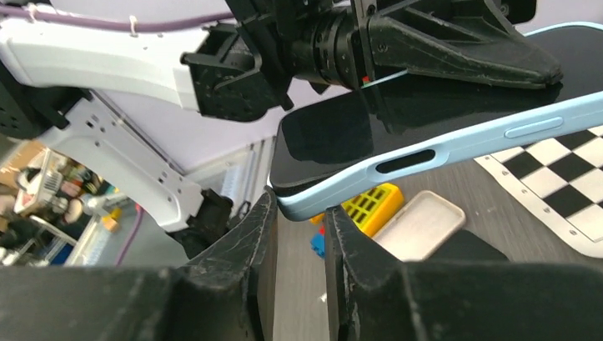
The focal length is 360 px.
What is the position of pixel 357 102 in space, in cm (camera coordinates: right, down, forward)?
(2.6, -3.1, 16.3)

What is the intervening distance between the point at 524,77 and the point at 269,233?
10.3cm

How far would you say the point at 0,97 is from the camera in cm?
34.0

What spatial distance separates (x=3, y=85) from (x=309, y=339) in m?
0.425

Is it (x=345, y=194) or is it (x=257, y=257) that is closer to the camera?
(x=257, y=257)

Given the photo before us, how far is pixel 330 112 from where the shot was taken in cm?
16.4

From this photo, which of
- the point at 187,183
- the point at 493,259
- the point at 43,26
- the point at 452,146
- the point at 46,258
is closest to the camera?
the point at 452,146

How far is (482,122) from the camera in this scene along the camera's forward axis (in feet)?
0.387

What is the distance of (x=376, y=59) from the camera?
173mm

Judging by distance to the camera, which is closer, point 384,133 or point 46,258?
point 384,133

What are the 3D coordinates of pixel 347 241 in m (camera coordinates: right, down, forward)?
(0.012, 0.019, 0.096)

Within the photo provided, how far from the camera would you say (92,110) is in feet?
1.353

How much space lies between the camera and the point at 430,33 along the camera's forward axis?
167 millimetres

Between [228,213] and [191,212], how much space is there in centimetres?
7.0

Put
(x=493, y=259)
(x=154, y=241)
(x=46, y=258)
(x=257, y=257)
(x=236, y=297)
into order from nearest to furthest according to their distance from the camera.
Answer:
(x=236, y=297) → (x=257, y=257) → (x=493, y=259) → (x=154, y=241) → (x=46, y=258)

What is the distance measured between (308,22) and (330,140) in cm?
13.5

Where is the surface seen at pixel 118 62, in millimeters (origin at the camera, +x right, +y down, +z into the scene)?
(-153, -91, 301)

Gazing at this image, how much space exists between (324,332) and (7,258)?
8.091 ft

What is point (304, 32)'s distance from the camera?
247mm

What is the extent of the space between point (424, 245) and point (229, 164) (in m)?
0.506

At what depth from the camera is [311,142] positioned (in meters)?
0.148

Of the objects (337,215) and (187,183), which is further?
(187,183)

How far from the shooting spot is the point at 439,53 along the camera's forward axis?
0.148m
